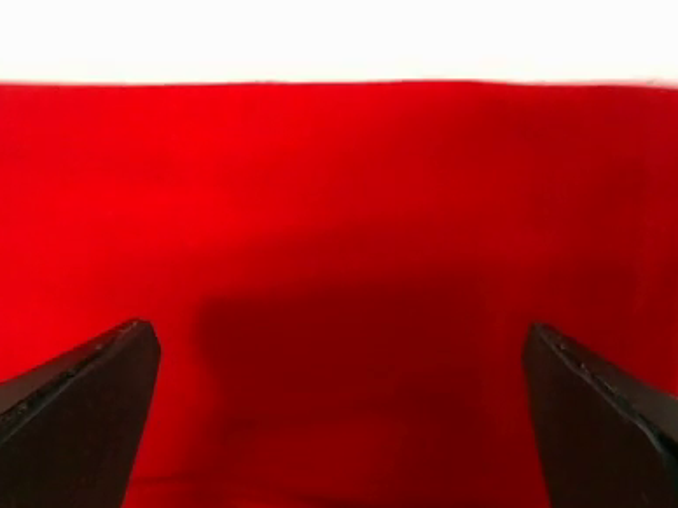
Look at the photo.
Query: Which sits closer to the camera, the spot at pixel column 484, row 266 or the spot at pixel column 44, row 496, in this frame?
Result: spot at pixel column 44, row 496
Query: What's the depth to the spot at pixel column 107, row 51, in inches? No need to be exact. Leave out the unit.
Result: 7
Query: depth of the spot at pixel column 345, row 198
Answer in inches. No need to be exact. Leave out the unit.
Result: 6
Query: Guess how far the spot at pixel column 523, row 388 is from the lens. Answer in inches. No need to be exact. Leave out the unit.
Result: 6
Query: Camera-to-spot at pixel column 37, row 79 range, in inches? No need to be exact. Leave out the unit.
Result: 7
Query: How far is the spot at pixel column 601, row 295 from me, looking through this camera, in inches? No need to be exact. Leave out the unit.
Result: 6
